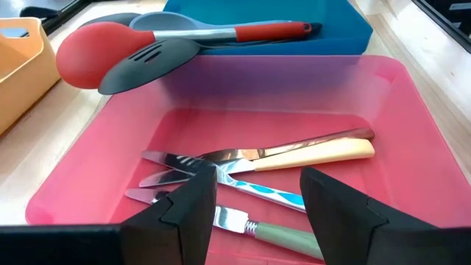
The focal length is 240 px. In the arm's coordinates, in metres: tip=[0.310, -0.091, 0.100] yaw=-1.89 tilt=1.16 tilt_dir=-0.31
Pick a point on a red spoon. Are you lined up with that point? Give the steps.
Red spoon: at (96, 48)
Going straight down, the gripper lands at: (255, 255)
Gap right in the image ≈ -0.156 m
Gap up in the image ≈ 0.171 m
Image right, in the arm's axes = (cos(yaw), sin(yaw)) = (cos(-1.89), sin(-1.89)) = (-0.314, -0.949)
Image up, in the arm's axes = (-sin(yaw), cos(yaw)) = (0.949, -0.314)
Move = gap right · image right + gap up · image up = -0.156 · (-0.314, -0.949) + 0.171 · (0.949, -0.314) = (0.211, 0.094) m
Goal = tip + move = (0.310, -0.091) + (0.211, 0.094) = (0.521, 0.003) m
Distance to move = √(0.211² + 0.094²) = 0.231 m
Lined up (within 0.02 m)? 0.231 ≥ 0.02, so no
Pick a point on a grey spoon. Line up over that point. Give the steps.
Grey spoon: at (166, 20)
Going straight down, the gripper lands at: (255, 255)
Gap right in the image ≈ -0.093 m
Gap up in the image ≈ 0.220 m
Image right, in the arm's axes = (cos(yaw), sin(yaw)) = (cos(-1.89), sin(-1.89)) = (-0.314, -0.949)
Image up, in the arm's axes = (-sin(yaw), cos(yaw)) = (0.949, -0.314)
Move = gap right · image right + gap up · image up = -0.093 · (-0.314, -0.949) + 0.220 · (0.949, -0.314) = (0.238, 0.019) m
Goal = tip + move = (0.310, -0.091) + (0.238, 0.019) = (0.548, -0.072) m
Distance to move = √(0.238² + 0.019²) = 0.239 m
Lined up already (within 0.02 m)? 0.239 ≥ 0.02, so no
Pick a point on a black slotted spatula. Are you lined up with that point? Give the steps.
Black slotted spatula: at (150, 62)
Going straight down, the gripper lands at: (255, 255)
Gap right in the image ≈ -0.088 m
Gap up in the image ≈ 0.130 m
Image right, in the arm's axes = (cos(yaw), sin(yaw)) = (cos(-1.89), sin(-1.89)) = (-0.314, -0.949)
Image up, in the arm's axes = (-sin(yaw), cos(yaw)) = (0.949, -0.314)
Move = gap right · image right + gap up · image up = -0.088 · (-0.314, -0.949) + 0.130 · (0.949, -0.314) = (0.151, 0.043) m
Goal = tip + move = (0.310, -0.091) + (0.151, 0.043) = (0.461, -0.048) m
Distance to move = √(0.151² + 0.043²) = 0.157 m
Lined up (within 0.02 m)? 0.157 ≥ 0.02, so no
